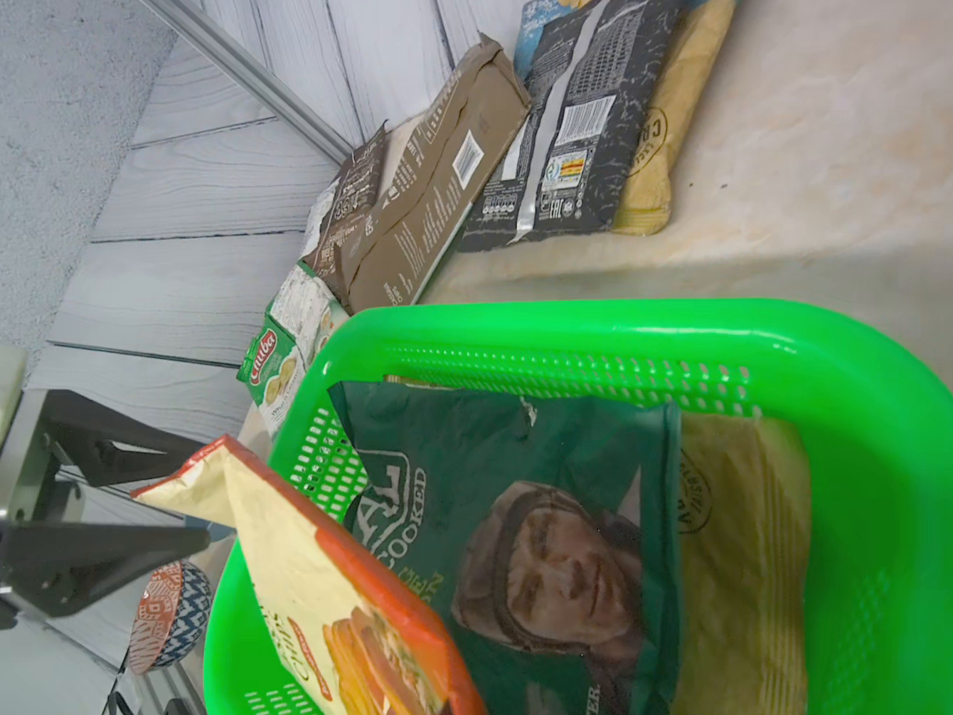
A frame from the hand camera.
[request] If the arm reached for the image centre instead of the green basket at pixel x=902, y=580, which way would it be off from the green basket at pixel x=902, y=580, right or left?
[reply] left
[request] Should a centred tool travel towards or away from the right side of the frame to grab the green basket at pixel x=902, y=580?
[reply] towards
